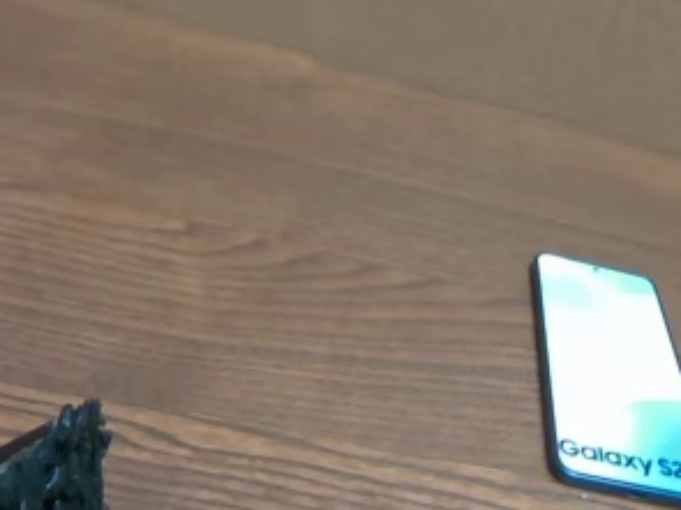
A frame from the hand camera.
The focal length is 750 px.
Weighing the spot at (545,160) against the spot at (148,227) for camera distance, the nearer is the spot at (148,227).
